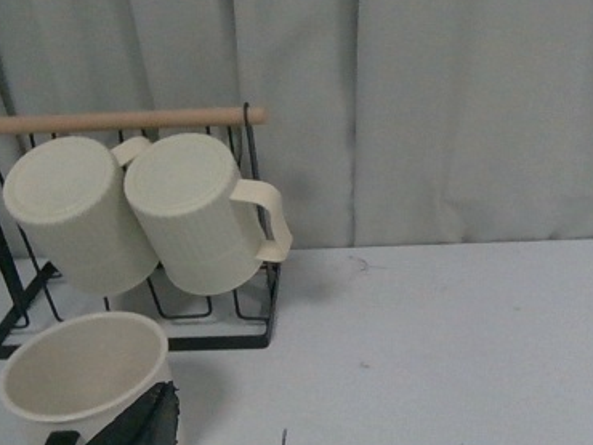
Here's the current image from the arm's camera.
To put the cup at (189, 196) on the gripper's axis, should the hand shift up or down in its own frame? down
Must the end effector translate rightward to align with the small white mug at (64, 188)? no
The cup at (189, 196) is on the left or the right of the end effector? left
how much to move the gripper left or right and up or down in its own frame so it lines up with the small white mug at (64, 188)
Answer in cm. 20.0 cm to the left; 10.6 cm down
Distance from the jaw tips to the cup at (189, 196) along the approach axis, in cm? 29.3 cm
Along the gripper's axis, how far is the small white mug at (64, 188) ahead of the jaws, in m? 0.298 m
